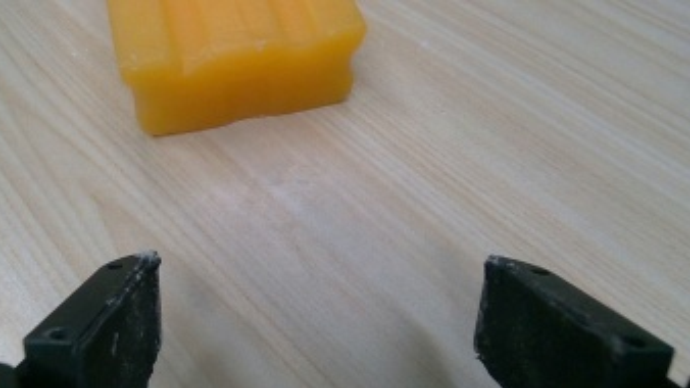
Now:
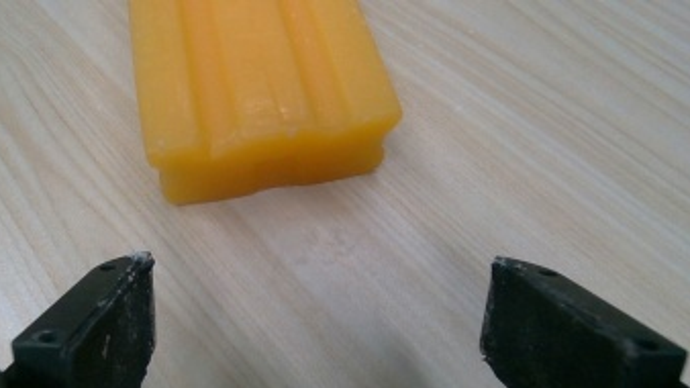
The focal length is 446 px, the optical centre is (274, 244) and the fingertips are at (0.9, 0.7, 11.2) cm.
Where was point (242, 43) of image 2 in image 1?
out of view
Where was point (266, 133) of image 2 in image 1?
[235, 47]
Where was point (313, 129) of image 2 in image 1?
[281, 43]
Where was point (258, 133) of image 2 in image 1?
[227, 47]
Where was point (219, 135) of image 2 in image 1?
[190, 51]
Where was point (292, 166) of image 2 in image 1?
[264, 91]
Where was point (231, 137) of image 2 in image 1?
[202, 53]
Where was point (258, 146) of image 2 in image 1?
[228, 60]
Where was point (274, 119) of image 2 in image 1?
[242, 32]
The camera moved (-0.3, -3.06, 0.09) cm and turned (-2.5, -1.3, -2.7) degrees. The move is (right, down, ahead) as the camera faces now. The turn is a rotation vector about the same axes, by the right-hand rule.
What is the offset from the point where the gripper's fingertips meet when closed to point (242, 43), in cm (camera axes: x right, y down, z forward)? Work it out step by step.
Same point in image 1: out of view, so can't triangulate
Depth ≈ 13.1 cm
Right of the camera = (x - centre x) * depth / focal length = (242 - 274) * 13.1 / 446 = -0.9 cm
Down from the camera = (y - centre y) * depth / focal length = (43 - 244) * 13.1 / 446 = -5.9 cm
Offset = (right, down, depth) - fingertips = (-0.9, -5.9, 13.1) - (0.9, 0.7, 11.2) = (-1.8, -6.6, 1.9) cm
Would closing now pinch that exact spot? no
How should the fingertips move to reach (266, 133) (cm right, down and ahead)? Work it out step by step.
Same point in image 1: (235, 47)
Lens distortion: small
Corrected for the turn = (235, 47) rotated by (2.5, 1.3, 2.7) degrees = (254, 22)
Parallax in y = 22 - 133 = -111 px
Pixels from centre = 22 - 244 = -222 px
Depth = (focal length * move down - pixels from centre * move ahead) / parallax = (446 * (-3.06) - (-222) * 0.09) / (-111) = (-1364.76 - (-19.98)) / (-111) = -1344.78 / (-111) = 12.1 cm
Right of the camera = (x - centre x) * depth / focal length = (266 - 274) * 12.1 / 446 = -0.2 cm
Down from the camera = (y - centre y) * depth / focal length = (133 - 244) * 12.1 / 446 = -3.0 cm
Offset = (right, down, depth) - fingertips = (-0.2, -3.0, 12.1) - (0.9, 0.7, 11.2) = (-1.1, -3.7, 0.9) cm
Would closing now pinch that exact spot? no
